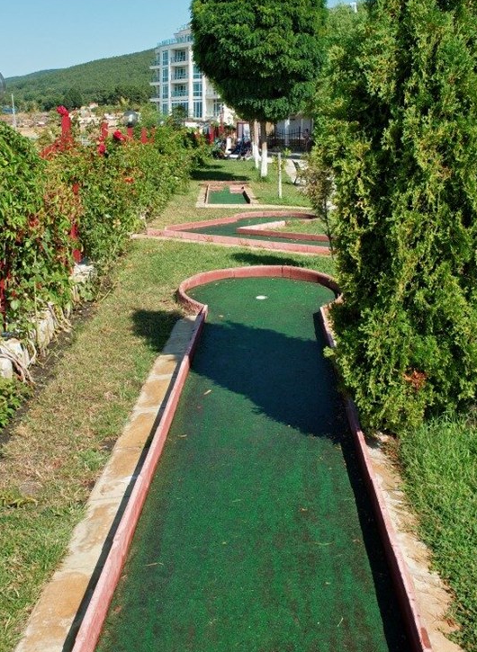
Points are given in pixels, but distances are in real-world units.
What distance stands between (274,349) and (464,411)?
273 cm

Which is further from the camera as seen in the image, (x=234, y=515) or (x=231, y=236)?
(x=231, y=236)

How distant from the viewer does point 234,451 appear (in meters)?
5.39

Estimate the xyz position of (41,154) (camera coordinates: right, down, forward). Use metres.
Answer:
(-2.29, -2.00, 8.64)

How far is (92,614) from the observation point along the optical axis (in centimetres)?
338

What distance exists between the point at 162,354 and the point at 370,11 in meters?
3.78

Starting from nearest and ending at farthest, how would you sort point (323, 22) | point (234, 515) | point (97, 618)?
point (97, 618), point (234, 515), point (323, 22)

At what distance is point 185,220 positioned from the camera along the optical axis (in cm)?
1794

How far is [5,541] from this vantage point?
4.14 metres

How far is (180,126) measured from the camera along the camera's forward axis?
3271 cm

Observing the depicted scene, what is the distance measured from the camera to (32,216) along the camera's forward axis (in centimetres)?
692

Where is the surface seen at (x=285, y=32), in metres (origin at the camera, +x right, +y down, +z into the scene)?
(1.72, -10.68, 27.19)

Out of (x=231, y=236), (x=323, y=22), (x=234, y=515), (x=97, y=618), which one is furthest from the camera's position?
(x=323, y=22)

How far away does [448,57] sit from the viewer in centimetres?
477

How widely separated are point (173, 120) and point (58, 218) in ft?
72.0

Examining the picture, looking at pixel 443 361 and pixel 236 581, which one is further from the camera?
pixel 443 361

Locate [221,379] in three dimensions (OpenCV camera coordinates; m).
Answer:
(-0.15, 0.49, 6.91)

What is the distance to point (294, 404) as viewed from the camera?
6.27 metres

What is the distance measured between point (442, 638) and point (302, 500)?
4.67 feet

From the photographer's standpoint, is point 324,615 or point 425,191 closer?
point 324,615

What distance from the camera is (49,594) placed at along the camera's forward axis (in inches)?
146

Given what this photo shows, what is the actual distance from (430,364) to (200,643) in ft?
7.99

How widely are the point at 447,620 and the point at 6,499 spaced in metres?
2.64
